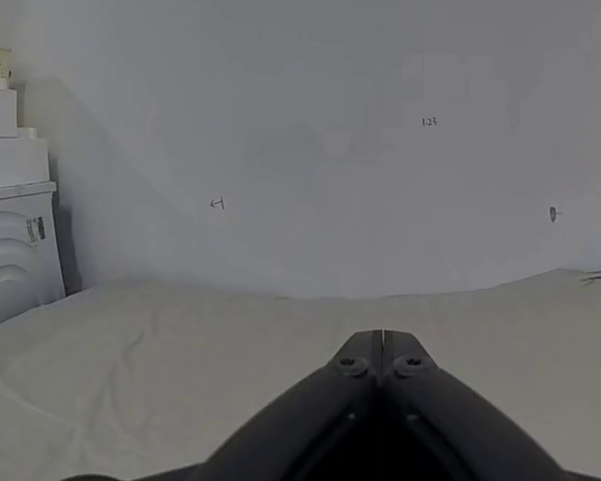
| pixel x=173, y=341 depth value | 0.92 meters |
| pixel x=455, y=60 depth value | 1.02 meters |
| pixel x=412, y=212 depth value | 1.14 meters |
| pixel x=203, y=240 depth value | 1.33 meters |
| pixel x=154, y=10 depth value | 1.23 meters |
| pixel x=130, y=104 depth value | 1.32 meters |
